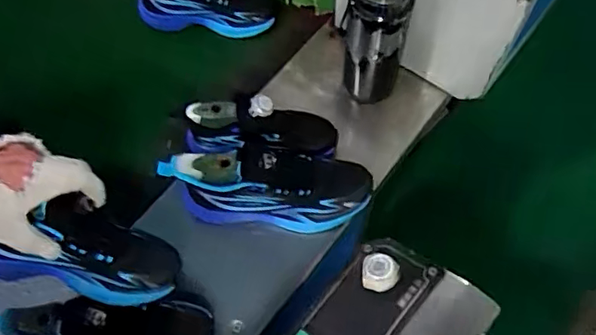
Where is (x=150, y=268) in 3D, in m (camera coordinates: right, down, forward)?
(-0.167, 0.115, 0.600)

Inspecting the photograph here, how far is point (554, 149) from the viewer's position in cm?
199.9

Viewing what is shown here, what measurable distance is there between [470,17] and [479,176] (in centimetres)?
147.1

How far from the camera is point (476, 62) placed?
744 millimetres

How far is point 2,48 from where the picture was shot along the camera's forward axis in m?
0.952

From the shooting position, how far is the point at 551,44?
2.002m

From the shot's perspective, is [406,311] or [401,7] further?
[401,7]

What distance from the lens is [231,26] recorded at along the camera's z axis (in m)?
0.889

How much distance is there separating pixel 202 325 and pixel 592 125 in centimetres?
179.6

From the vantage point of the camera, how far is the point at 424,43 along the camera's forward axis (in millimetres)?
826

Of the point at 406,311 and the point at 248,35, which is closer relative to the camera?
the point at 406,311

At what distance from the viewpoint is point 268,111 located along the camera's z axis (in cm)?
68.9

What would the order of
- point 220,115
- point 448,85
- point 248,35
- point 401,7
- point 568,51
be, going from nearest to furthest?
point 401,7 < point 220,115 < point 448,85 < point 248,35 < point 568,51

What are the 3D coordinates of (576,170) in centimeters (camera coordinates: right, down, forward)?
(102.1, 1.2, 194.4)

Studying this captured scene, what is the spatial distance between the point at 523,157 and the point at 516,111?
18.5 centimetres

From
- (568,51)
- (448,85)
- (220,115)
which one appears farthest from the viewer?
(568,51)

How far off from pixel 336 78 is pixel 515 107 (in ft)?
4.826

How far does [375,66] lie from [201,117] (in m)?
0.247

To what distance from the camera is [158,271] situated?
0.604 meters

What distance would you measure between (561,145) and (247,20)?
155.9cm

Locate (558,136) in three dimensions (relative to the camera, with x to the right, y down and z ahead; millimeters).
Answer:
(987, -119, 2005)

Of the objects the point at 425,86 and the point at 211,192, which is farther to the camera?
the point at 425,86

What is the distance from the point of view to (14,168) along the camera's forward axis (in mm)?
484
